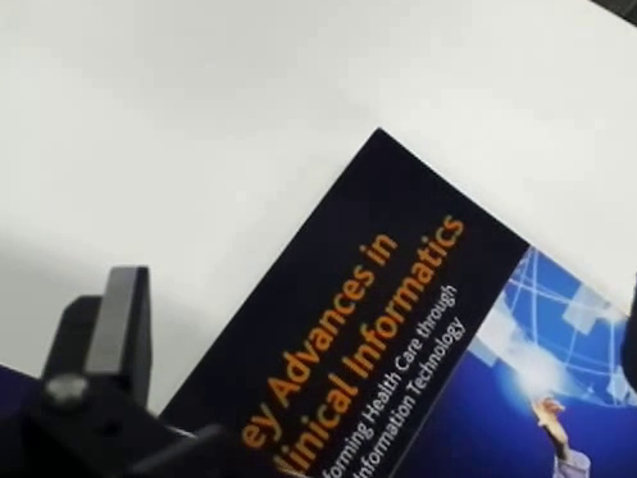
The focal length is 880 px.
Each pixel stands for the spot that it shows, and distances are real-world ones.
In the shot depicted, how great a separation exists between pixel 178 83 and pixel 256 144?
1.57 inches

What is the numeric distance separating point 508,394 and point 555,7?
18.7 centimetres

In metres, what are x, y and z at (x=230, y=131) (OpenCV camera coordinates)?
(-0.035, -0.043, 0.344)

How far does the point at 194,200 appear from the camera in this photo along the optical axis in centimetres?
33.0

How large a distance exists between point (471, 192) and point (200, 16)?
0.133m

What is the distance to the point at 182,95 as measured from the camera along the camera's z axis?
0.343 meters

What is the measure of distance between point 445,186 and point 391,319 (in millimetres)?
58

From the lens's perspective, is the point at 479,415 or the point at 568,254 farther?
the point at 568,254

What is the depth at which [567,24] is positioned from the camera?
16.14 inches

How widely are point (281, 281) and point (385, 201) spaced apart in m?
0.052

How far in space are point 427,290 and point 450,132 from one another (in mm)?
78

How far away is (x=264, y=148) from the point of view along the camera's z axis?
13.63 inches

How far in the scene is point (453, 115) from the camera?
0.375 metres

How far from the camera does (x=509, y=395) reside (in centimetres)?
32.5

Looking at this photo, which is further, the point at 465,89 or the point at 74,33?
the point at 465,89

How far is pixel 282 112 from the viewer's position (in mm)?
354

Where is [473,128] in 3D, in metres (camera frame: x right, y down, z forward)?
(0.064, -0.047, 0.376)

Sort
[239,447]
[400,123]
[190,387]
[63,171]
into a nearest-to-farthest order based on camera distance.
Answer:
1. [239,447]
2. [190,387]
3. [63,171]
4. [400,123]

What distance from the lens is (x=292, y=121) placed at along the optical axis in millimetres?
354

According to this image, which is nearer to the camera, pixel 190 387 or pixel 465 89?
pixel 190 387

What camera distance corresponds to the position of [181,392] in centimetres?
29.2

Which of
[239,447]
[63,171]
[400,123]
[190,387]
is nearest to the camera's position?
[239,447]

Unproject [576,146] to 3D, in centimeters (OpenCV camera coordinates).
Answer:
(10.8, -4.0, 38.7)
